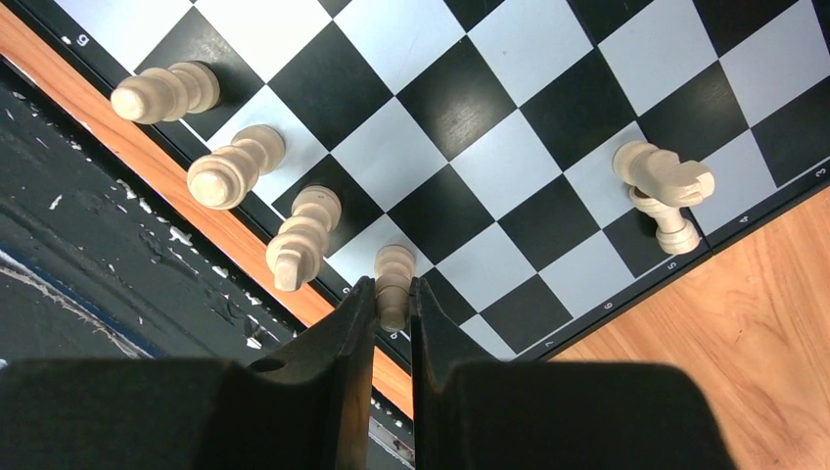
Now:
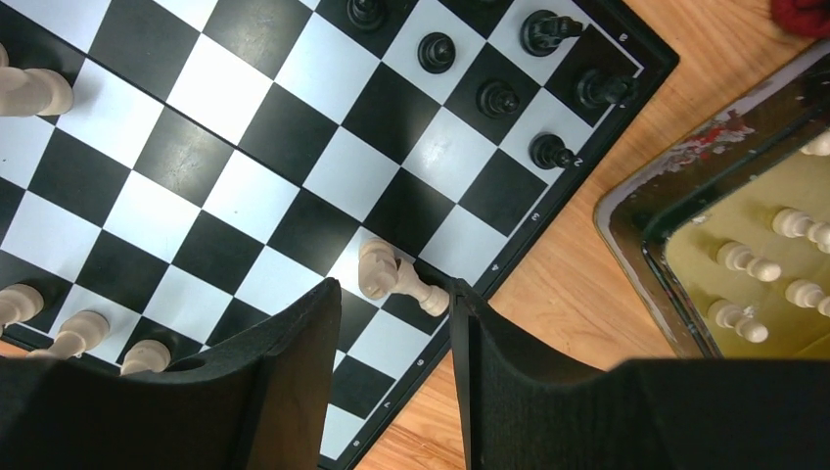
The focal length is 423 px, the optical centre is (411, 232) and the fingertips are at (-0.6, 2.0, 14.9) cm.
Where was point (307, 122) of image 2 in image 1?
out of view
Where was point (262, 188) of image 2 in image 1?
[549, 32]
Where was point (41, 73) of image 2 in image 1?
out of view
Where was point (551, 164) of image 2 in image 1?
out of view
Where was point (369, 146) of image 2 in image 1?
[700, 23]
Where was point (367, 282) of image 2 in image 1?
[681, 180]
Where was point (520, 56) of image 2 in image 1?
out of view
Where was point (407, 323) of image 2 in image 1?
[618, 254]
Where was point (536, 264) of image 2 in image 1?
[760, 233]
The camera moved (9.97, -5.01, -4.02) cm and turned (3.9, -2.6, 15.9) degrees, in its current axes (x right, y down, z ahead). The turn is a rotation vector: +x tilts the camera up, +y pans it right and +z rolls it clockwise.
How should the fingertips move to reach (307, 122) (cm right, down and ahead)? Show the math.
In image 1: out of view, so can't triangulate
Estimated depth ≈ 17.7 cm
Right of the camera = (x - centre x) * depth / focal length = (307 - 411) * 17.7 / 423 = -4.4 cm
Down from the camera = (y - centre y) * depth / focal length = (122 - 232) * 17.7 / 423 = -4.6 cm
Offset = (right, down, depth) - fingertips = (-4.4, -4.6, 17.7) - (-0.6, 2.0, 14.9) = (-3.8, -6.6, 2.8) cm
Between the fingers? no
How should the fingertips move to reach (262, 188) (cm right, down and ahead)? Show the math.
In image 1: (549, 32)
Lens distortion: small
With the camera's turn undone = (549, 32) rotated by (-3.9, 2.6, -15.9) degrees = (510, 32)
Parallax in x = 510 - 262 = 248 px
Pixels from centre = 510 - 411 = 99 px
Depth = (focal length * move right - pixels from centre * move ahead) / parallax = (423 * 9.97 - 99 * (-4.02)) / 248 = (4217.31 - (-397.98)) / 248 = 4615.29 / 248 = 18.6 cm
Right of the camera = (x - centre x) * depth / focal length = (262 - 411) * 18.6 / 423 = -6.6 cm
Down from the camera = (y - centre y) * depth / focal length = (188 - 232) * 18.6 / 423 = -1.9 cm
Offset = (right, down, depth) - fingertips = (-6.6, -1.9, 18.6) - (-0.6, 2.0, 14.9) = (-6.0, -3.9, 3.7) cm
Between the fingers? no
